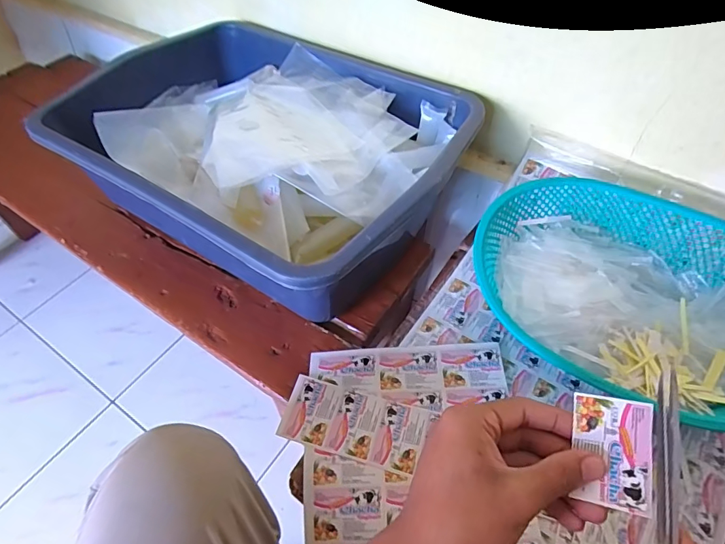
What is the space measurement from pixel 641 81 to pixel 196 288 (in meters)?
0.563

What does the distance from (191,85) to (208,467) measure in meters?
0.628

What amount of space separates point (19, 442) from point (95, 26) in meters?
0.841

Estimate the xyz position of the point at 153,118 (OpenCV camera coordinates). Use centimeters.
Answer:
(-30.2, -22.3, 64.2)

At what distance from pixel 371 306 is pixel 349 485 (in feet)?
0.670

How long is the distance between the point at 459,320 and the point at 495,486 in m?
0.276

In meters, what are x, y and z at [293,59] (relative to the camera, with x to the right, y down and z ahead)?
(-0.105, -0.322, 0.674)

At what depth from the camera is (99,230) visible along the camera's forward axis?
25.59 inches

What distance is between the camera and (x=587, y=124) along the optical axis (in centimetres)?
53.1

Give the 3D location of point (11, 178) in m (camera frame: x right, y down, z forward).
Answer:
(-0.695, -0.185, 0.880)

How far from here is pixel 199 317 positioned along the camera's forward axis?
1.782 ft

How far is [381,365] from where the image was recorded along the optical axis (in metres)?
0.483

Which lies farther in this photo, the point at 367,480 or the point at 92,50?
the point at 92,50

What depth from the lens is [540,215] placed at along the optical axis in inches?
20.28

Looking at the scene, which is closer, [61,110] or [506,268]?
[506,268]

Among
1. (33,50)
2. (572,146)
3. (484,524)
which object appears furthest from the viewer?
(33,50)

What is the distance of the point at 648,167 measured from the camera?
1.711 feet

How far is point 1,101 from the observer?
0.844 m

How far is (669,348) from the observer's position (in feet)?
1.432

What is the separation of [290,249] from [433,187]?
169 millimetres

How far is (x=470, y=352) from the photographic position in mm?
486

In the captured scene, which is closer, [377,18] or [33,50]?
[377,18]

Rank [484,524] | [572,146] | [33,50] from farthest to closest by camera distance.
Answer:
1. [33,50]
2. [572,146]
3. [484,524]
